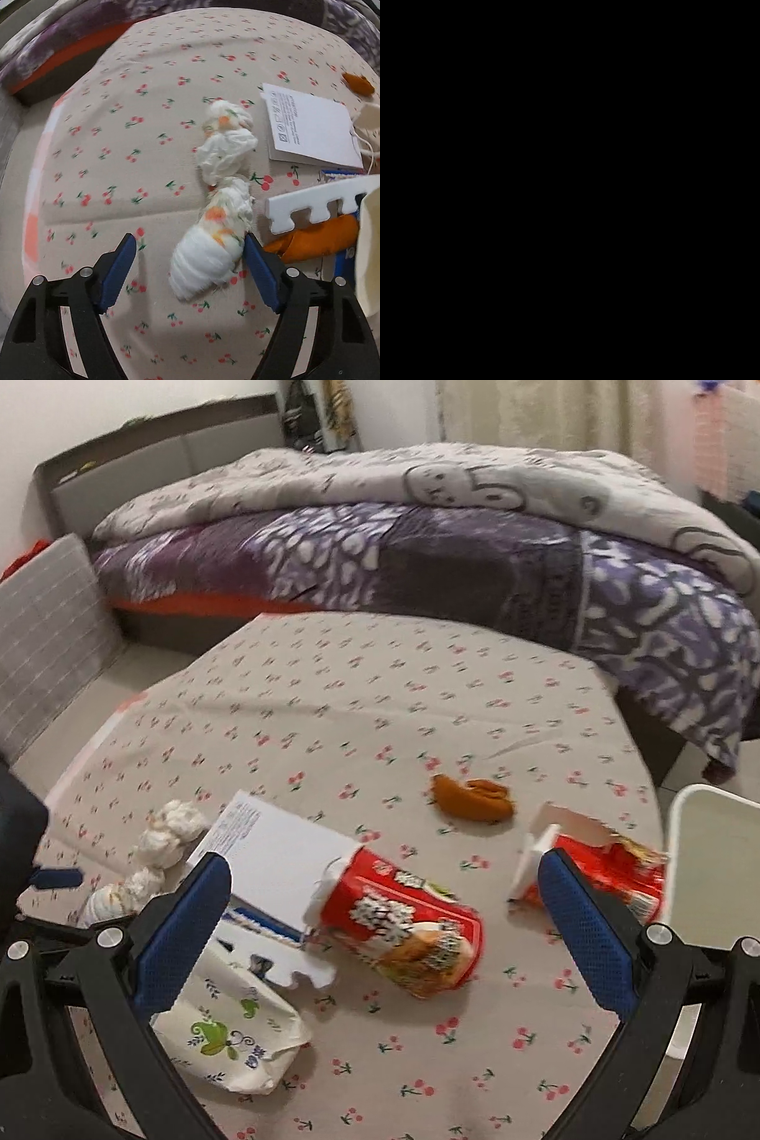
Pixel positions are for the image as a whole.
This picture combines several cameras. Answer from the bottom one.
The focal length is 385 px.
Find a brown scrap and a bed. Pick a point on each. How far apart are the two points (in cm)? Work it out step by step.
Brown scrap: at (474, 799), depth: about 25.5 cm
Bed: at (455, 544), depth: about 42.1 cm
Difference across the image: about 29.0 cm
Depth difference = 42.1 - 25.5 = 16.6 cm
Straight-line distance = sqrt(difference across the image^2 + depth difference^2) = sqrt(29.0^2 + 16.6^2) = 33.4 cm
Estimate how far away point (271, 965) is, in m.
0.19
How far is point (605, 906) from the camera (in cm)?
7.6
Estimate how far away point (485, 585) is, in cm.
41.8
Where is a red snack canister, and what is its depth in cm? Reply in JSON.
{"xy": [405, 923], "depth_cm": 16.8}
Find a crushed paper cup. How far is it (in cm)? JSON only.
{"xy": [230, 1029], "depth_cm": 15.1}
